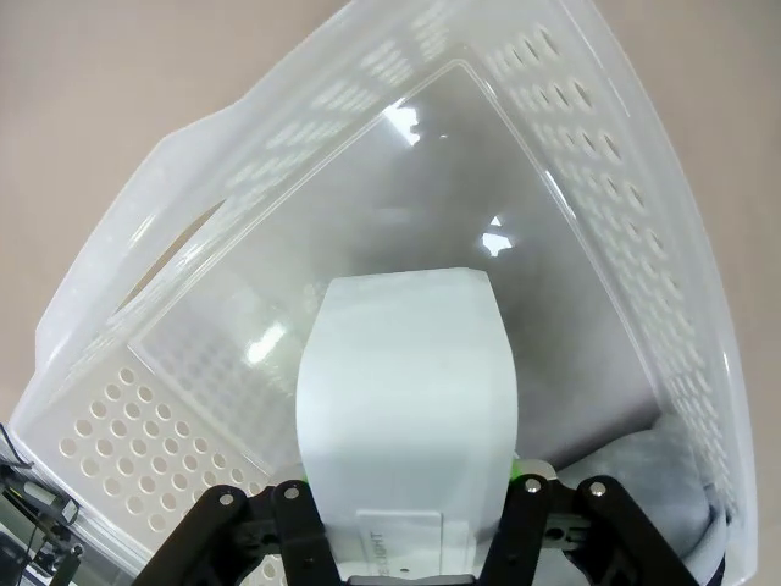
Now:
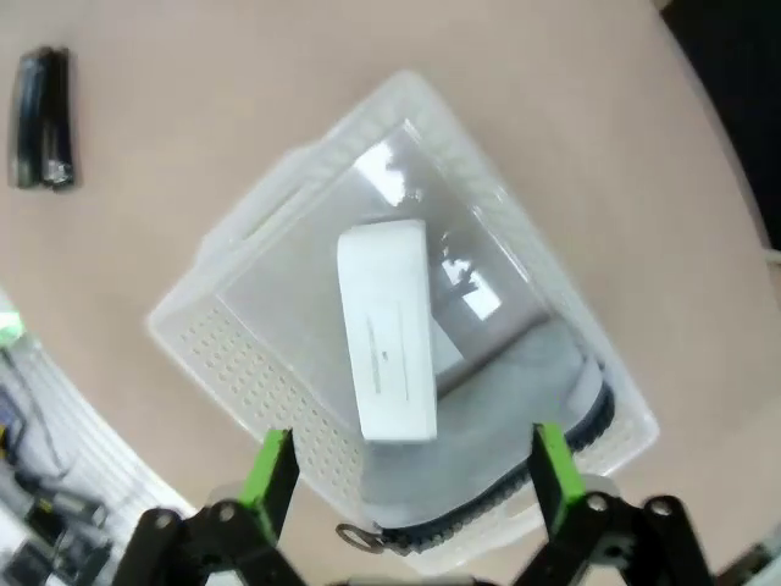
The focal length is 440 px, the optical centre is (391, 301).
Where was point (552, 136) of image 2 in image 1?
[722, 119]
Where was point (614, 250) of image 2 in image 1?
[762, 314]
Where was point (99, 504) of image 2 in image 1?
[69, 498]
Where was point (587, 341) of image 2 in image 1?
[726, 492]
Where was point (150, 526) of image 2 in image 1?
on the gripper
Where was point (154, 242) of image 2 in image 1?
[41, 256]
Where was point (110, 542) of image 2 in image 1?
[79, 548]
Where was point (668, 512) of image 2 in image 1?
on the gripper
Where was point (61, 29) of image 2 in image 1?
out of view
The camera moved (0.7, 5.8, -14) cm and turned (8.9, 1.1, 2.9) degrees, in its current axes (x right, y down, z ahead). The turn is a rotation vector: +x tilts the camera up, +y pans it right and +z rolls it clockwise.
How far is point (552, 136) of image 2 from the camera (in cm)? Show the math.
Match in image 1: (722, 119)
Lens distortion: too large to triangulate
Depth: about 27.1 cm
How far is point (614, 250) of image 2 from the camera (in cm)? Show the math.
Match in image 1: (762, 314)
Lens distortion: too large to triangulate
Depth: about 29.5 cm
